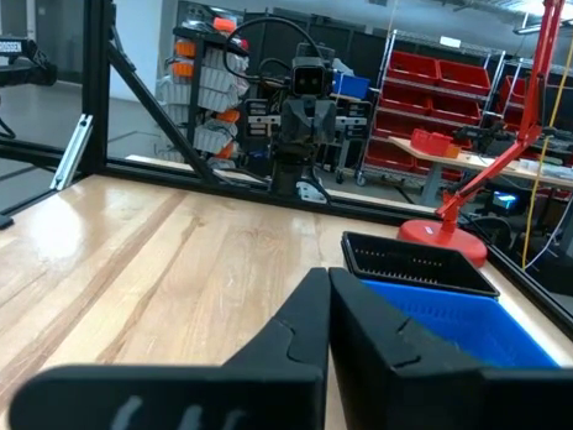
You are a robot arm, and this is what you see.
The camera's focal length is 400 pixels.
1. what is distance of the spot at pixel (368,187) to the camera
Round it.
385 centimetres
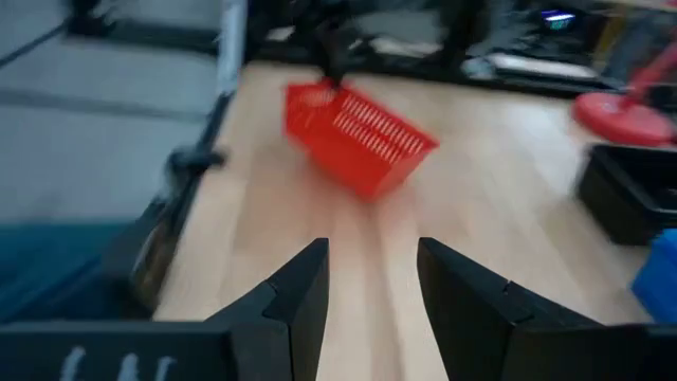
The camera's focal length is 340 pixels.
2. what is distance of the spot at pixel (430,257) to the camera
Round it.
9 centimetres
